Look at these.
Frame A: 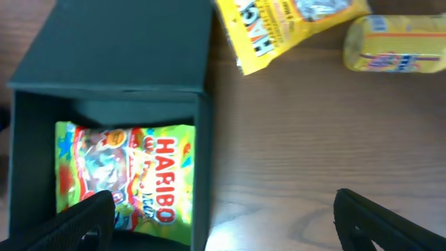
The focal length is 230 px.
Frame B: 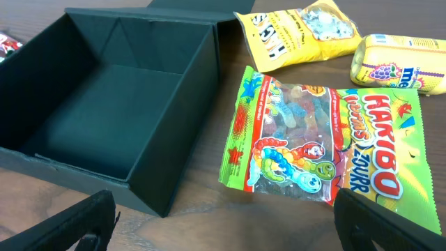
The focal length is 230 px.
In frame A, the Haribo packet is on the left.
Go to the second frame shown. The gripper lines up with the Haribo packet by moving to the right.
